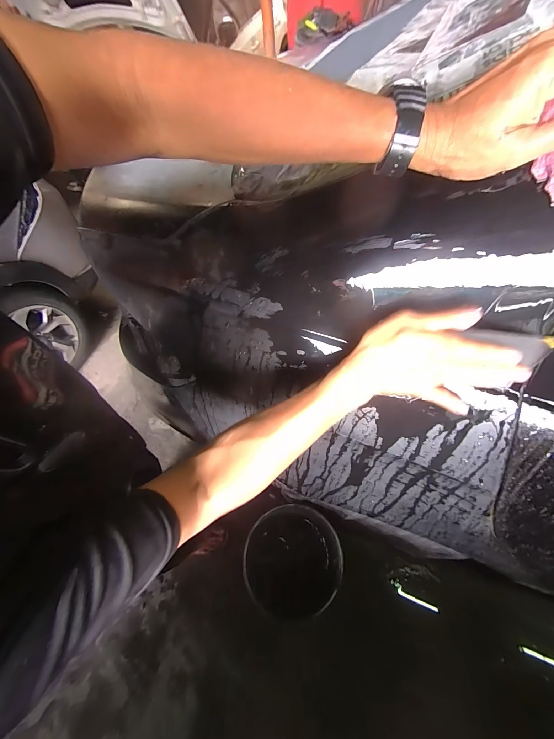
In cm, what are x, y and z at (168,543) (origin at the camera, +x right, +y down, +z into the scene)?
(-9.8, 15.7, 24.8)

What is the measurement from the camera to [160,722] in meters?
0.842

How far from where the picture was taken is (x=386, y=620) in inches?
37.18

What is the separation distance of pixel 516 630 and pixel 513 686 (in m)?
0.244

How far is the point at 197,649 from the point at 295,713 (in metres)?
0.418

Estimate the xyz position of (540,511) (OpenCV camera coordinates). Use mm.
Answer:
(350, 188, 367)

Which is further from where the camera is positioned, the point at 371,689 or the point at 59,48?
the point at 371,689

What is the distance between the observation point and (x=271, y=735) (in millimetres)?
709

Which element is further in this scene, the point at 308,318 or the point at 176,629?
the point at 176,629

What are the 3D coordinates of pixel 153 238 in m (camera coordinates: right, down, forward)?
(-0.195, -0.207, 0.435)

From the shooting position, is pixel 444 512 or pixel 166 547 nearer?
pixel 166 547

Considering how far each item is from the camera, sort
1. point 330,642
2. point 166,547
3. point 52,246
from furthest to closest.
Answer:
1. point 52,246
2. point 330,642
3. point 166,547

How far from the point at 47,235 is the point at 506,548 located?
209.4 cm

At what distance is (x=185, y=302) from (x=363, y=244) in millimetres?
272

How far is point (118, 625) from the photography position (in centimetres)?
91.3

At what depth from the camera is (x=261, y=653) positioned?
0.929 metres

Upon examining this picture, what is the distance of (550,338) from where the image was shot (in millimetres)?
267

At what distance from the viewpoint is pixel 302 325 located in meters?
0.369

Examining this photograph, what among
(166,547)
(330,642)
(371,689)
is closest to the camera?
(166,547)

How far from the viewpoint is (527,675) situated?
852 millimetres

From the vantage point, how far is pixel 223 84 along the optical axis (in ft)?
0.622

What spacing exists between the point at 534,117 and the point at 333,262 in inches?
7.12

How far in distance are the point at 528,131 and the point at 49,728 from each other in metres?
1.572
